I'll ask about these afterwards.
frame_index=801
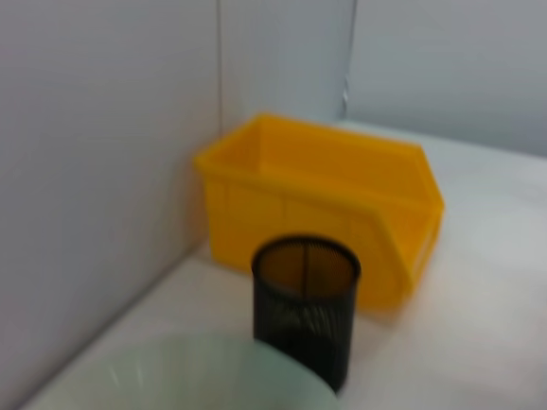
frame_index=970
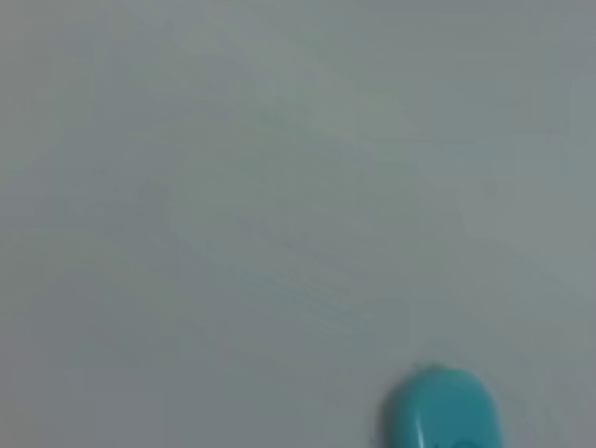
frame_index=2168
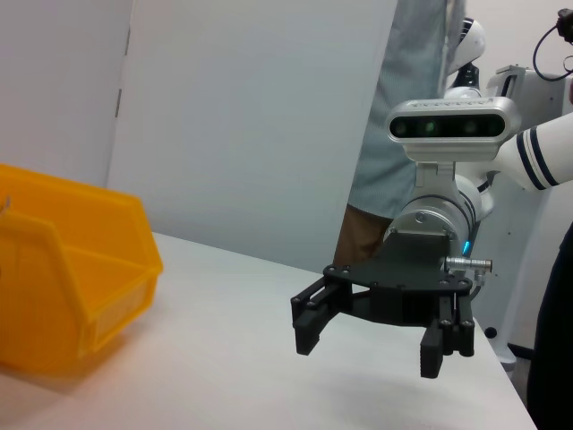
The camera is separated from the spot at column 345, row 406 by 45.5 centimetres.
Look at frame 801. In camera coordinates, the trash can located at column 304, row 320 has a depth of 41.2 centimetres.
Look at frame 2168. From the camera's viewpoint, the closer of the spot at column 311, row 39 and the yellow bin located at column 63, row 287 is the yellow bin located at column 63, row 287.
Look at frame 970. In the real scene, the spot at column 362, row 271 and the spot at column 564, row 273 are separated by 3.0 centimetres, point to point.
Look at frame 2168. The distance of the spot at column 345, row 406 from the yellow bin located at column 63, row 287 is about 24.3 centimetres.
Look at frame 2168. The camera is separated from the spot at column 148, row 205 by 88.5 centimetres.
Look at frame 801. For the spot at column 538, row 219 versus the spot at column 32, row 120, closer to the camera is the spot at column 32, row 120.
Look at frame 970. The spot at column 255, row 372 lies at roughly 18.7 centimetres from the camera.
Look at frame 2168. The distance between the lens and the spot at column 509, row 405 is 52.5 centimetres.
